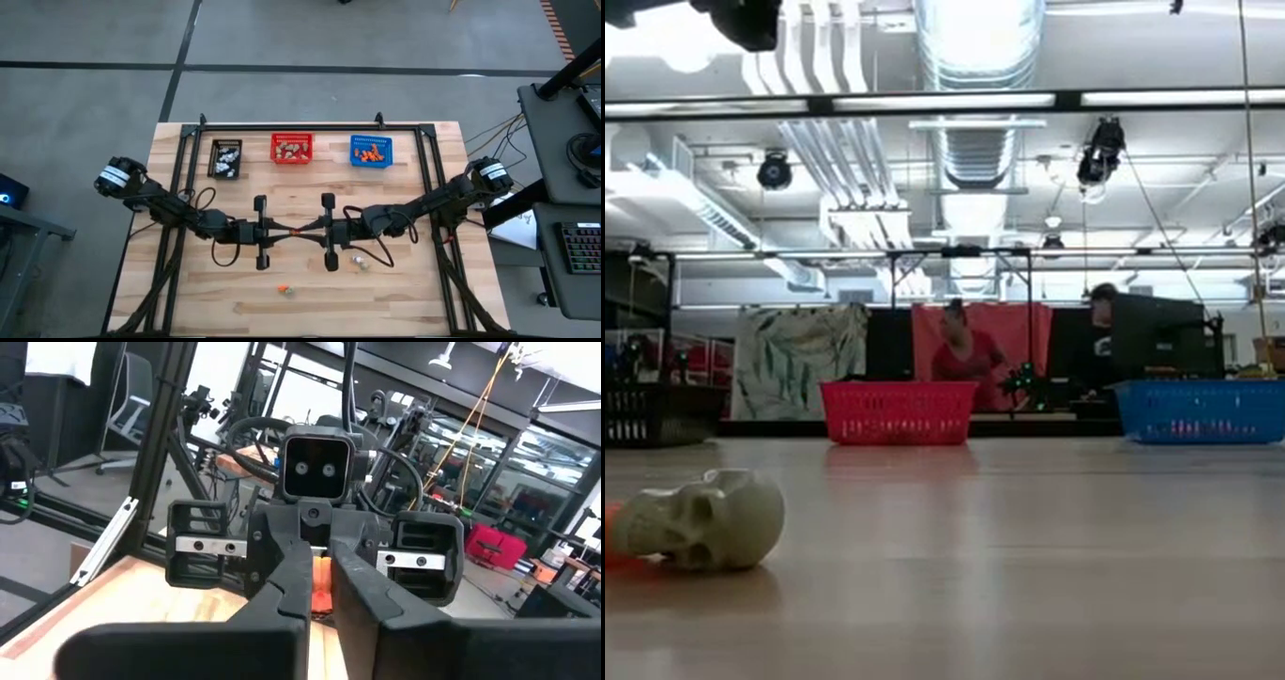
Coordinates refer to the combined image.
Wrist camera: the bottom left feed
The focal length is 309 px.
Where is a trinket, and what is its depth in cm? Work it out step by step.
Pixel: (322, 588)
Endpoints: (322, 557), (322, 615)
Span in pixels = 615 - 557 = 58 px
Physical span: about 2.0 cm
Distance = focal length * physical span / span in pixels = 309 * 2.0 / 58 = 10.7 cm
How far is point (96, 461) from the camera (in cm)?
299.2
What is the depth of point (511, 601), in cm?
345.6
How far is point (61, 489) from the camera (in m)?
2.292
